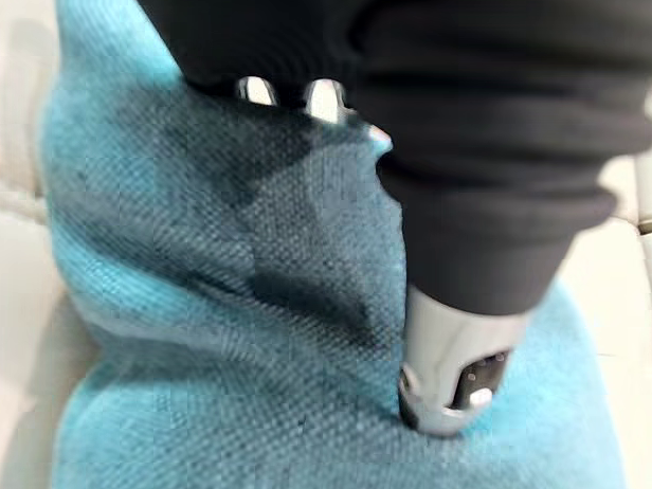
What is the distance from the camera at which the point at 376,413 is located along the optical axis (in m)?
0.081

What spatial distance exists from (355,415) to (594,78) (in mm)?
82

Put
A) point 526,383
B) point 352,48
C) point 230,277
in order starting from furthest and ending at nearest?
point 526,383 → point 230,277 → point 352,48

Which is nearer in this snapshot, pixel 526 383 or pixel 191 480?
pixel 191 480

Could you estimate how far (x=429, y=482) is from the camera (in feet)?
0.247

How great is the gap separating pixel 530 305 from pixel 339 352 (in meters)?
0.046

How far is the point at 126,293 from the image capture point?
3.45 inches

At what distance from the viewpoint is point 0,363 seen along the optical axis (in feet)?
0.282

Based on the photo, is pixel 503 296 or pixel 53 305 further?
pixel 53 305

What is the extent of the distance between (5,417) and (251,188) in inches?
3.59

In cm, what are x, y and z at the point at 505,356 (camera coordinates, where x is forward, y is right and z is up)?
(7.1, 4.1, -2.5)

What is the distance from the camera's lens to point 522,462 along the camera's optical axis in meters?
0.085

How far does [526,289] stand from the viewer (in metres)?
0.064

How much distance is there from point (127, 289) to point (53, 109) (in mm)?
57

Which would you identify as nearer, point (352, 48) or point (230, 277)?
point (352, 48)

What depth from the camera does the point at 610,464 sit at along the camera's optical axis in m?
0.101

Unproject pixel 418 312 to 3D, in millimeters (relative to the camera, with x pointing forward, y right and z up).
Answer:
(73, 21, -16)

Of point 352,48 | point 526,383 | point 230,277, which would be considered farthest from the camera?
point 526,383

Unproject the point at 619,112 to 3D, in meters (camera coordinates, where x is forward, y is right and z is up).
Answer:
(0.049, 0.045, 0.020)

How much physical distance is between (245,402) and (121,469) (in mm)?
34

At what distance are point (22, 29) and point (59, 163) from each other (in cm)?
5.9

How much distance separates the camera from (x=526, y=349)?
113 millimetres

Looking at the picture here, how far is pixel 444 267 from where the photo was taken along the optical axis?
64mm
